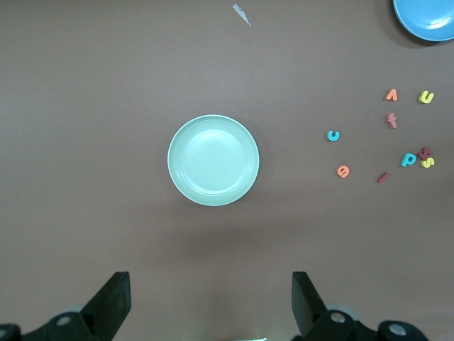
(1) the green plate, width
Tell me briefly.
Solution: Something like 0.199 m.
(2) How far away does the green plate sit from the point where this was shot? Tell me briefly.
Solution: 0.609 m.
